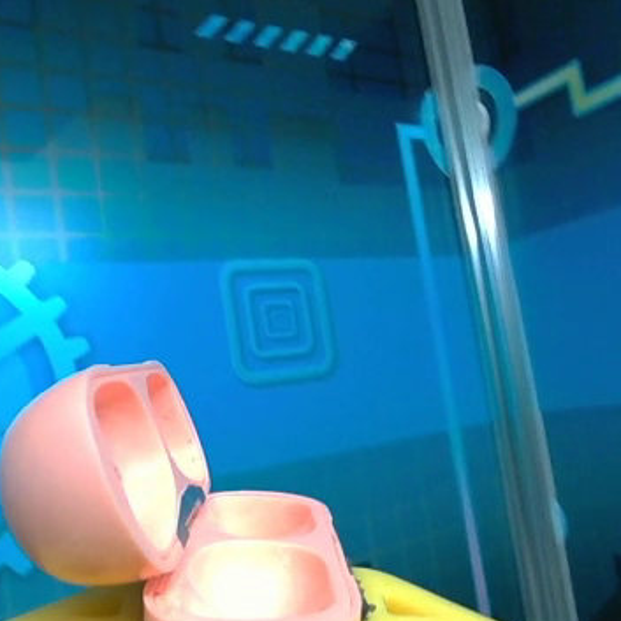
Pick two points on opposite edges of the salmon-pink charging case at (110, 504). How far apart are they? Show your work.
True span ≈ 2.4 cm
Opposite edges: (68, 378), (136, 580)
Span in the image = √((136 - 68)² + (580 - 378)²) = 213 px
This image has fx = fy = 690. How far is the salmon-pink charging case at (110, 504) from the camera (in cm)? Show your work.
Distance = focal length × true span / span in the image = 690 × 2.4 / 213 = 7.8 cm
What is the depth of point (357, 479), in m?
0.661
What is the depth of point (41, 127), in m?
0.554
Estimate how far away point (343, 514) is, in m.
0.646
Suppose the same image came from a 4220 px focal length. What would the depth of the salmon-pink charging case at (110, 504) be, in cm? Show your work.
Distance = focal length × true span / span in the image = 4220 × 2.4 / 213 = 47.5 cm
